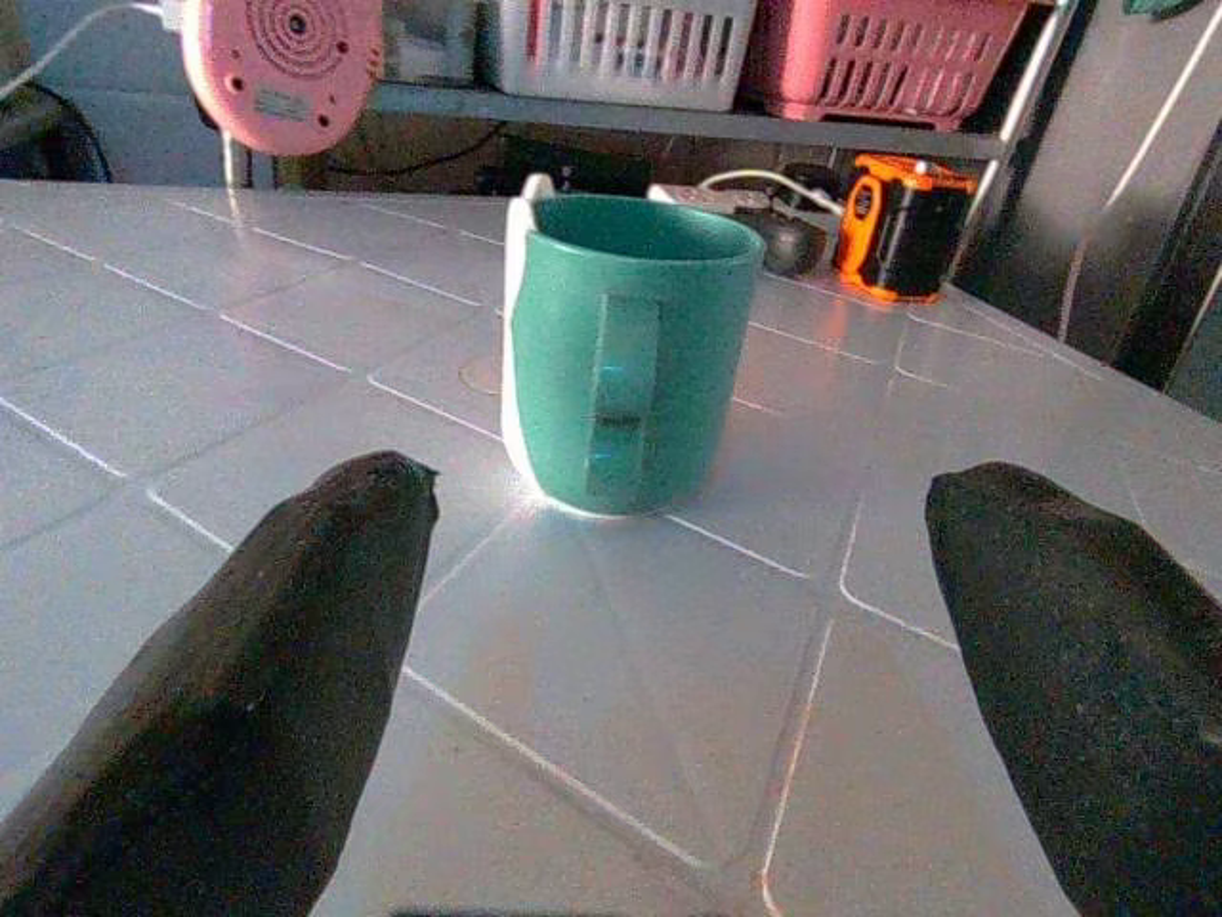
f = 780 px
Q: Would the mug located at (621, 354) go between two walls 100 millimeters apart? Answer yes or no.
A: yes
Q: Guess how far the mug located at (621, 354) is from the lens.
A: approx. 22.2 centimeters
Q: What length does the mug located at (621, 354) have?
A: approx. 11.5 centimeters
